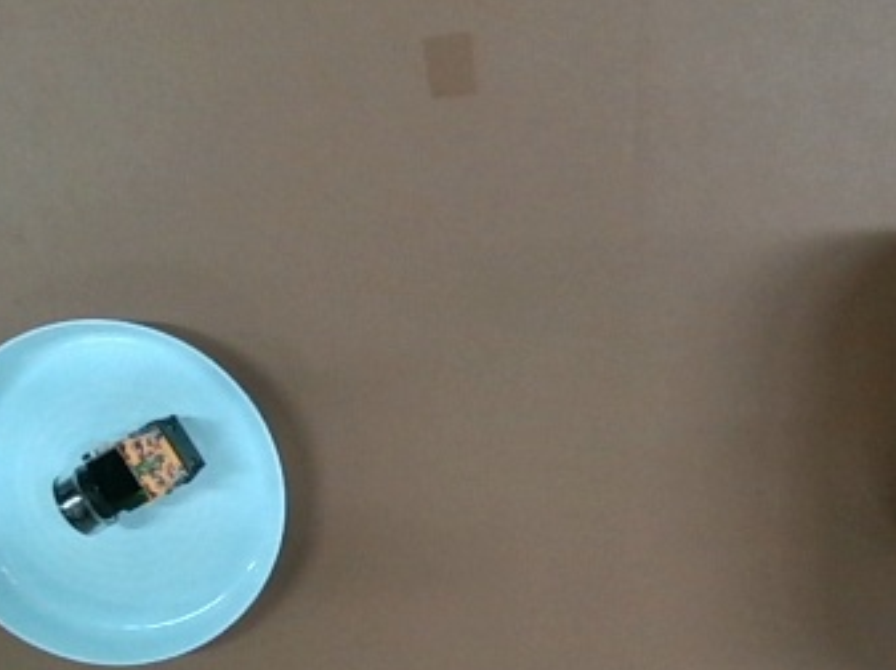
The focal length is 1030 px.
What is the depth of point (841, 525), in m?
0.557
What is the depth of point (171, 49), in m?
0.512
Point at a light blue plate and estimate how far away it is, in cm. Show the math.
Pixel: (139, 591)
Endpoints: (106, 323), (106, 663)
Size in pixels = 663 - 323 = 340 px
Real size ≈ 18.4 cm
Depth = focal length * real size / size in pixels = 1030 * 18.4 / 340 = 55.7 cm
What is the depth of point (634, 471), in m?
0.551
